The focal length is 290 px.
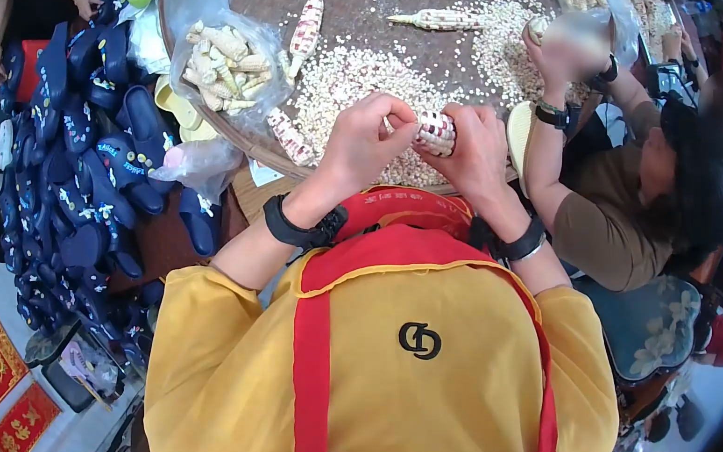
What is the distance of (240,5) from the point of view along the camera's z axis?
0.478 metres

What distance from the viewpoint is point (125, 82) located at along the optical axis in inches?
17.97

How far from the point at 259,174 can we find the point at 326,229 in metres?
0.420

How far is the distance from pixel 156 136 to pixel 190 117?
3.86 inches

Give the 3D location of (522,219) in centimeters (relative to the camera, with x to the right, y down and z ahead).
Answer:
(18.4, -0.4, 29.1)

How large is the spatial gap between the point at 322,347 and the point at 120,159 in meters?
0.724

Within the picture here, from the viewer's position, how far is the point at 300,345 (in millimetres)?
167

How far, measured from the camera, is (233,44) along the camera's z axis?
43.3cm

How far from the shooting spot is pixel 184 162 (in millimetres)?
393

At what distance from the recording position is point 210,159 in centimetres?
43.4

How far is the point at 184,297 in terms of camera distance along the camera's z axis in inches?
9.41

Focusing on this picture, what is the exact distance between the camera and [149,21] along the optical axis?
0.430 metres

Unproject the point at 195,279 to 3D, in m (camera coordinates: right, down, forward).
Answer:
(-0.168, 0.058, 0.255)

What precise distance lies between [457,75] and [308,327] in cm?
57.4

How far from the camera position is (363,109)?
23.2 centimetres

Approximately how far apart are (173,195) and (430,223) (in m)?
0.697

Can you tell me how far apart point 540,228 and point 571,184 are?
317mm

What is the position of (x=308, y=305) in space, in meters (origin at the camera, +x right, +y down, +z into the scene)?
(-0.035, 0.054, 0.186)
